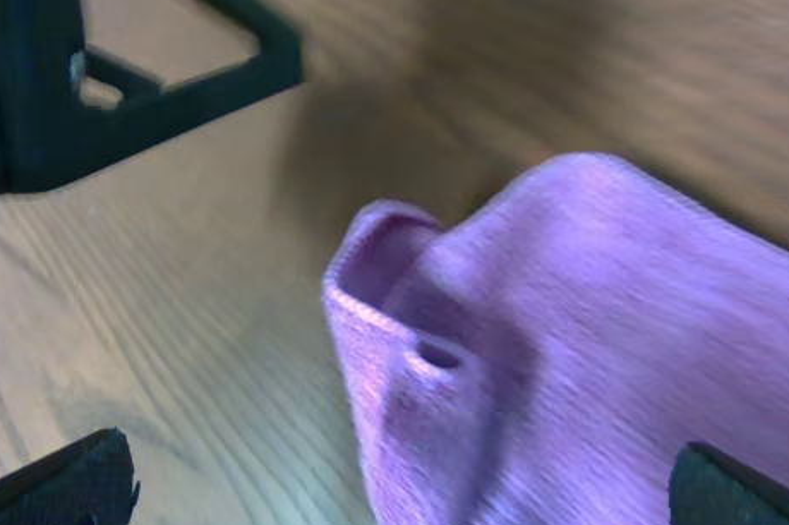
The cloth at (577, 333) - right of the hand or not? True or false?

True.

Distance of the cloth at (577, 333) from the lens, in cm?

16.7

